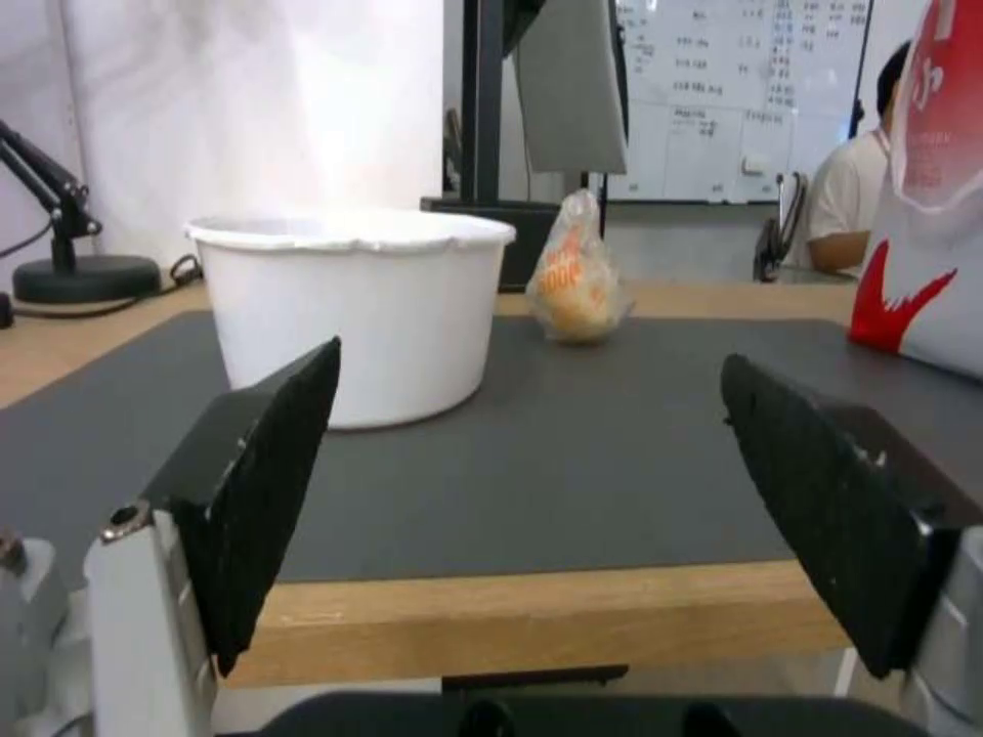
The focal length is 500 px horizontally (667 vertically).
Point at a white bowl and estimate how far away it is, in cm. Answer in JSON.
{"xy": [400, 283], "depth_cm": 28.0}
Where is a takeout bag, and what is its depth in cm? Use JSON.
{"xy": [920, 295], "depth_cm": 45.9}
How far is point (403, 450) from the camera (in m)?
0.293
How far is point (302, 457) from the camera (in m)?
0.107
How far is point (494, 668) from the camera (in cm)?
20.3
